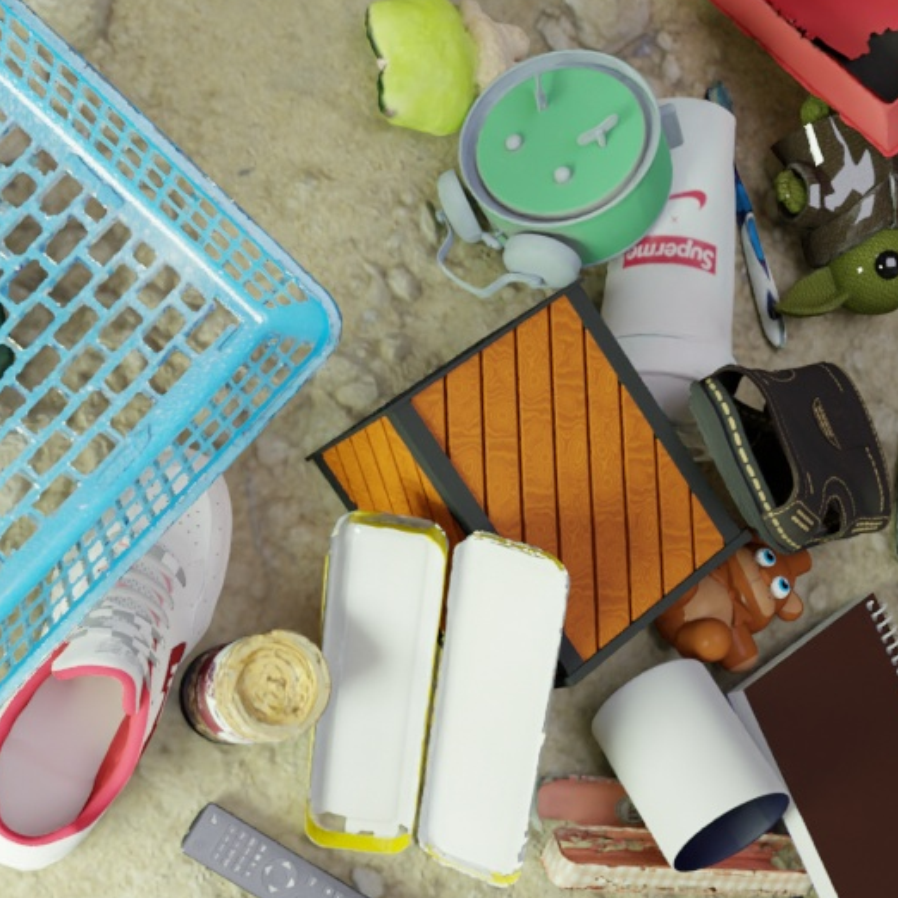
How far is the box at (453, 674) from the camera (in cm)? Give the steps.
Edge pixels: (439, 525), (382, 852)
Physical size: about 17.5 cm
Size in the image = sqrt((439 - 382)^2 + (852 - 525)^2) = 332 px
Focal length: about 1580 px
Distance = focal length * physical size / size in the image = 1580 * 17.5 / 332 = 83.3 cm
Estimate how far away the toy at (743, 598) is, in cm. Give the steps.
Edge pixels: (687, 658), (806, 553)
Physical size: about 10.0 cm
Size in the image = sqrt((806 - 687)^2 + (658 - 553)^2) = 159 px
Distance = focal length * physical size / size in the image = 1580 * 10.0 / 159 = 99.4 cm
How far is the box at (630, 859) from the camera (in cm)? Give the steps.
Edge pixels: (545, 834), (792, 841)
Physical size: about 15.0 cm
Size in the image = sqrt((792 - 545)^2 + (841 - 834)^2) = 247 px
Distance = focal length * physical size / size in the image = 1580 * 15.0 / 247 = 96.0 cm
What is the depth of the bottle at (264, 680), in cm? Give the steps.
Edge pixels: (179, 689), (330, 689)
Physical size: about 7.9 cm
Size in the image = 330 - 179 = 151 px
Distance = focal length * physical size / size in the image = 1580 * 7.9 / 151 = 82.7 cm
